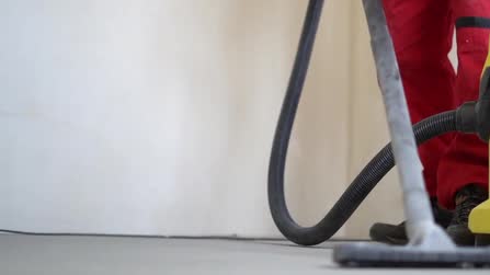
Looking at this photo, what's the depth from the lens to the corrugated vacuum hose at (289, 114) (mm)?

3086 millimeters

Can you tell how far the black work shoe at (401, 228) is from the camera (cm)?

295.1 centimeters

